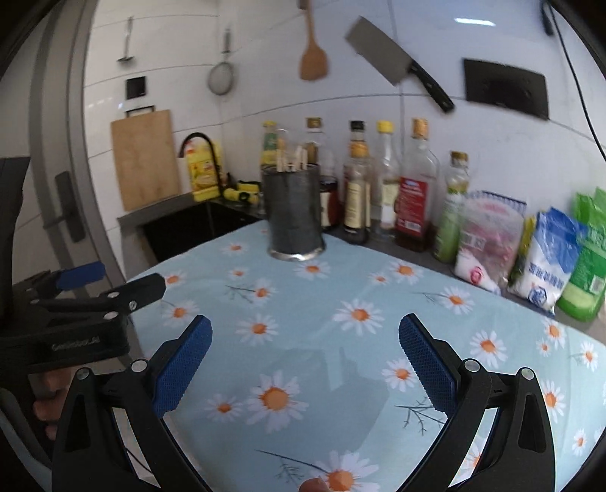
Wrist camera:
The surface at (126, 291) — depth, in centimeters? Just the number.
10.7
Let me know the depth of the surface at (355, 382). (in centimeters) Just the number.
20.9
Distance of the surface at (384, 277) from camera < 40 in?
Yes
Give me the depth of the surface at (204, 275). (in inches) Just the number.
15.8
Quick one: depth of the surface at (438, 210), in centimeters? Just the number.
41.1
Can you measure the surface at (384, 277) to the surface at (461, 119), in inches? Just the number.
13.1
